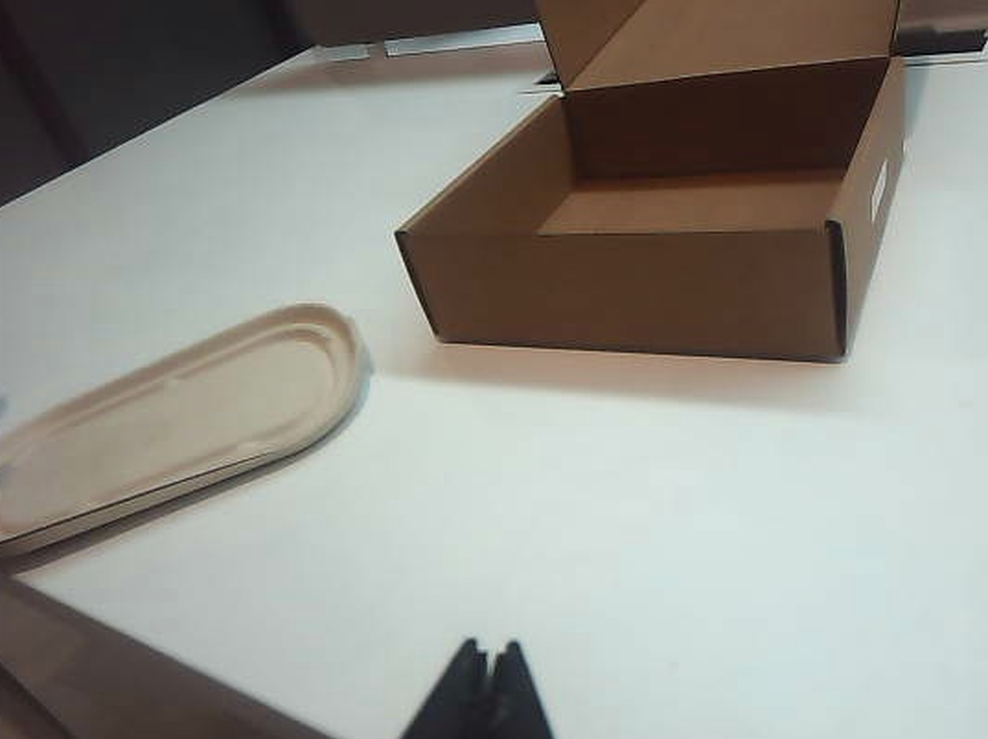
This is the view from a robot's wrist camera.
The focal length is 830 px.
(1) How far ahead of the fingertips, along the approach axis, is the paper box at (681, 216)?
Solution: 0.389 metres.
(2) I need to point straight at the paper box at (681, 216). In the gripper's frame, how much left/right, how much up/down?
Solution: Right: 0.064 metres; down: 0.104 metres.
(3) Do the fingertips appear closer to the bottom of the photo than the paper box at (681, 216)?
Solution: Yes.
